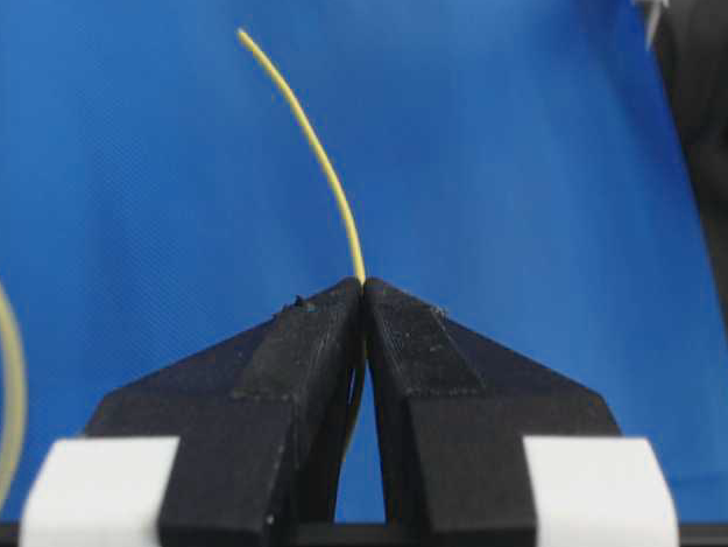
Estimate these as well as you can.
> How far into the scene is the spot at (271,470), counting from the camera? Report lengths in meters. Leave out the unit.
0.066
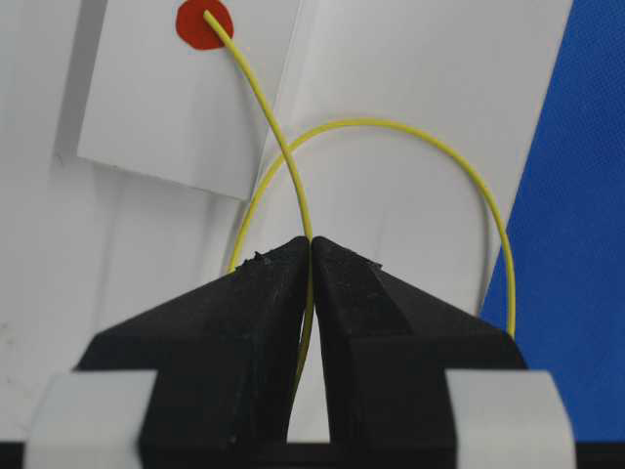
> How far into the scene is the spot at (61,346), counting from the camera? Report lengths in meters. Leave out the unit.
0.218
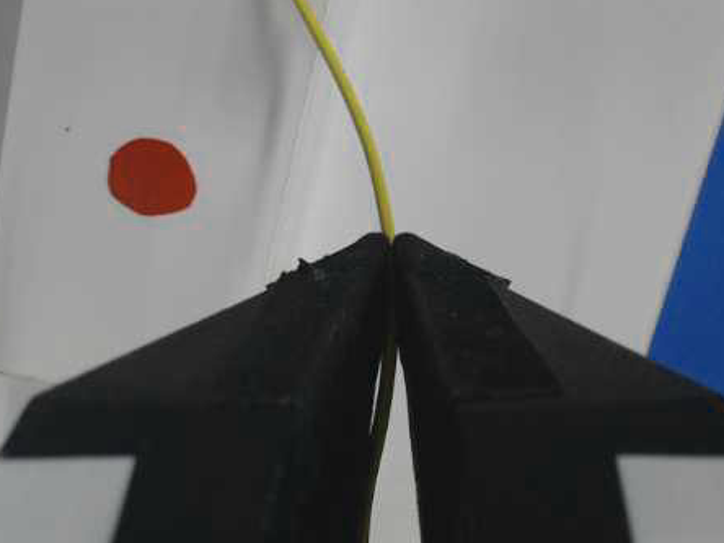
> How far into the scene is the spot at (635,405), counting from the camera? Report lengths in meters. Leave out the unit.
0.076
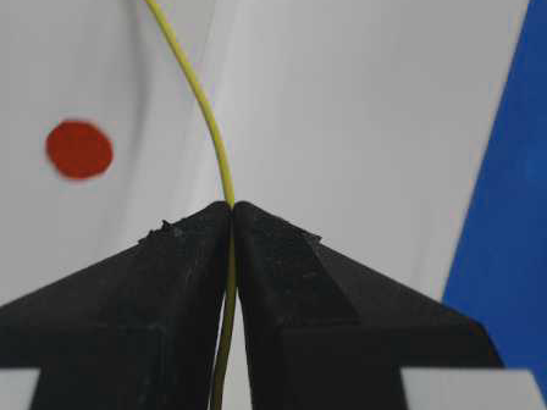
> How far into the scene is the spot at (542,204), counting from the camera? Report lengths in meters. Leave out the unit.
0.248
